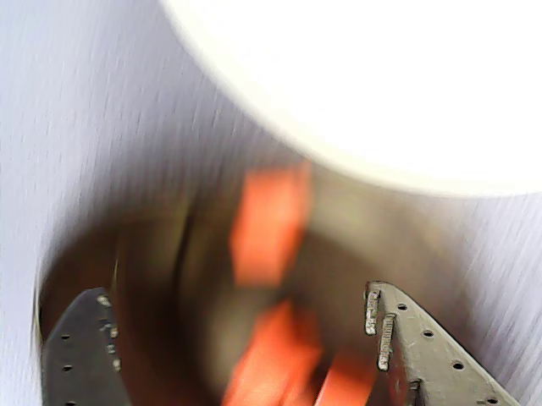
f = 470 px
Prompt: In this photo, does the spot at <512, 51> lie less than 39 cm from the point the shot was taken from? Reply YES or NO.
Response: YES.

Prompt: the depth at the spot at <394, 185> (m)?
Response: 0.194 m.

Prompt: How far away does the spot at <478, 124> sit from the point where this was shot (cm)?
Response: 17.6 cm.

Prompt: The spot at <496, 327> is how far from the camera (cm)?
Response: 19.9 cm.

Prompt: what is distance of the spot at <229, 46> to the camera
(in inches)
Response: 7.6 in.

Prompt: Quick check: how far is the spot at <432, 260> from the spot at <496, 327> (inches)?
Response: 1.9 in.

